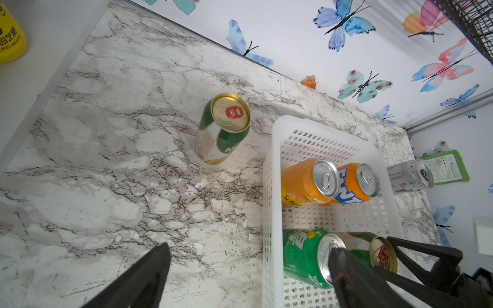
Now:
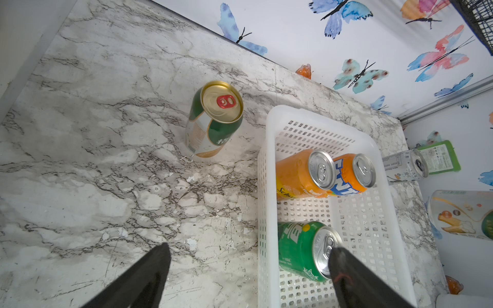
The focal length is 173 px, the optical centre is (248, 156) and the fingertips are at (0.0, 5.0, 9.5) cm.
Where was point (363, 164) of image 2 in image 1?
[367, 173]
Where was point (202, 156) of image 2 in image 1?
[210, 163]
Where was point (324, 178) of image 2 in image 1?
[328, 186]
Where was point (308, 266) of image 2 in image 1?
[313, 272]
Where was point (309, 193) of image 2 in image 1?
[314, 201]
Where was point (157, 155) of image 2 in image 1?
[167, 162]
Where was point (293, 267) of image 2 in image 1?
[298, 273]
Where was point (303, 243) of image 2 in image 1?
[308, 250]
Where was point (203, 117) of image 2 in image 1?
[213, 127]
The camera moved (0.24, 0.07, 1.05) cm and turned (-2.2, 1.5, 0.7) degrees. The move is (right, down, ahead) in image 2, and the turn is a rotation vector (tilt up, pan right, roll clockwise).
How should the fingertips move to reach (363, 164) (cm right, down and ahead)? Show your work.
Same point in image 1: (367, 173)
Lens distortion: small
With the camera's turn undone = (367, 173) rotated by (2.2, -1.5, -0.7) degrees = (360, 165)
Shift in x = 360 - 363 = -3 px, too small to triangulate
Estimated depth ≈ 28.3 cm
Right of the camera ≈ 18.7 cm
Down from the camera ≈ 1.1 cm
Offset = (right, down, depth) - fingertips = (18.7, 1.1, 28.3) - (0.0, 5.0, 9.5) = (18.7, -3.9, 18.8) cm
If I closed now, would that point be between the fingertips? no
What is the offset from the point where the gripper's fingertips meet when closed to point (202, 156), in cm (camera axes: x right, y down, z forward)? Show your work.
Same point in image 1: (210, 163)
Lens distortion: small
With the camera's turn undone = (210, 163) rotated by (2.2, -1.5, -0.7) degrees = (205, 157)
Shift in x = 205 - 202 = 3 px, too small to triangulate
Estimated depth ≈ 27.9 cm
Right of the camera = (x - centre x) × depth / focal length = (202 - 248) × 27.9 / 173 = -7.4 cm
Down from the camera = (y - centre y) × depth / focal length = (156 - 156) × 27.9 / 173 = 0.0 cm
Offset = (right, down, depth) - fingertips = (-7.4, 0.0, 27.9) - (0.0, 5.0, 9.5) = (-7.4, -5.0, 18.4) cm
If I closed now, would that point be between the fingertips? no
